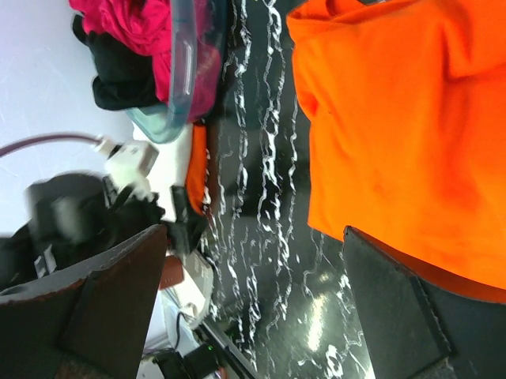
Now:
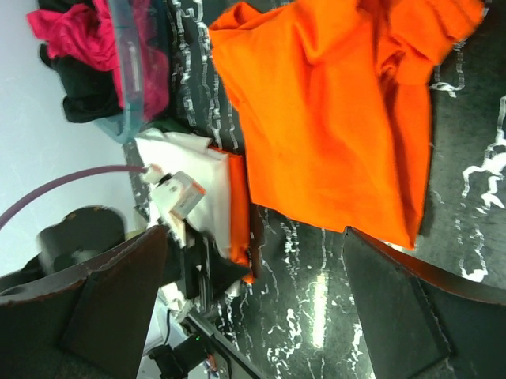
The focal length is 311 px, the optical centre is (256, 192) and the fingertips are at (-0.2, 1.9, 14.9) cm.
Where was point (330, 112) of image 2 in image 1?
[468, 145]
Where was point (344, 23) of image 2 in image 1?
out of view
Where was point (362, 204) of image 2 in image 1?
[482, 263]
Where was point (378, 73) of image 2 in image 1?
out of view
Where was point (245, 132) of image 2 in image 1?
[316, 146]
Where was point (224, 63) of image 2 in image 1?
[312, 63]
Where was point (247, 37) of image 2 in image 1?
[355, 33]
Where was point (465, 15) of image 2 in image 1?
out of view
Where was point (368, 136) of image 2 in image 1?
out of view
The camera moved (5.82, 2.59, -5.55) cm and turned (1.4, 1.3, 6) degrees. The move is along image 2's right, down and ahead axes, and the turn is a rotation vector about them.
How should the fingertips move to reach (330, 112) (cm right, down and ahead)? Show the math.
Same point in image 1: (468, 145)
Lens distortion: small
Without the rotation = (468, 145) rotated by (-1.4, -1.3, -6) degrees = (451, 132)
Disparity in x = 451 - 330 = 121 px
Pixels from centre = 451 - 256 = 195 px
Depth = (focal length · move right - pixels from centre · move ahead) / disparity = (311 · 5.82 - 195 · (-5.55)) / 121 = (1810.02 - (-1082.25)) / 121 = 2892.27 / 121 = 23.9 cm
Right of the camera = (x - centre x) · depth / focal length = (330 - 256) · 23.9 / 311 = 5.7 cm
Down from the camera = (y - centre y) · depth / focal length = (112 - 192) · 23.9 / 311 = -6.1 cm
Offset = (right, down, depth) - fingertips = (5.7, -6.1, 23.9) - (-0.2, 1.9, 14.9) = (5.9, -8.0, 9.0) cm
Would the fingertips close on that exact spot? no
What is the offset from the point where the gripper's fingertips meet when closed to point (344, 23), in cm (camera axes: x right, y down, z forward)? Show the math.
Same point in image 1: out of view, so can't triangulate
Depth ≈ 19.2 cm
Right of the camera ≈ 5.5 cm
Down from the camera ≈ -10.6 cm
Offset = (right, down, depth) - fingertips = (5.5, -10.6, 19.2) - (-0.2, 1.9, 14.9) = (5.7, -12.5, 4.3) cm
Would the fingertips close on that exact spot? no
